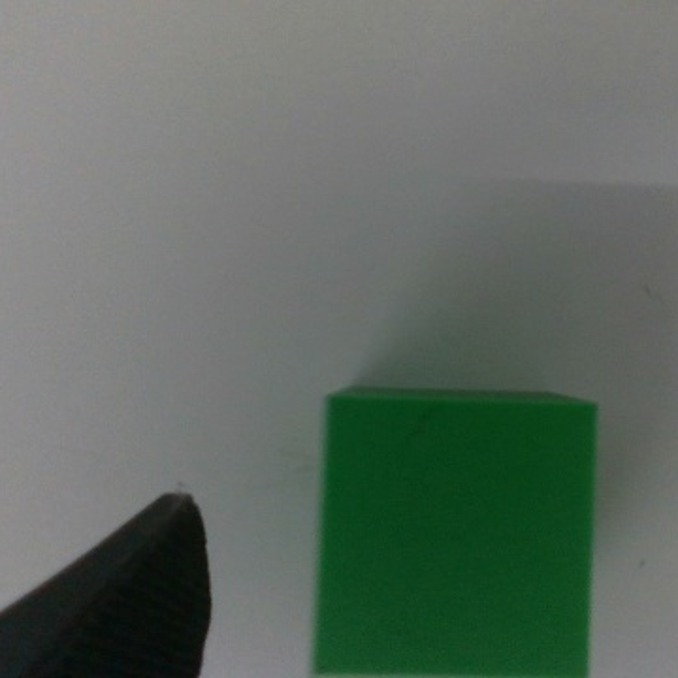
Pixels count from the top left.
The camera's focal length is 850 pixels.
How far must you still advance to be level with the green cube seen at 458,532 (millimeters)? 32 mm
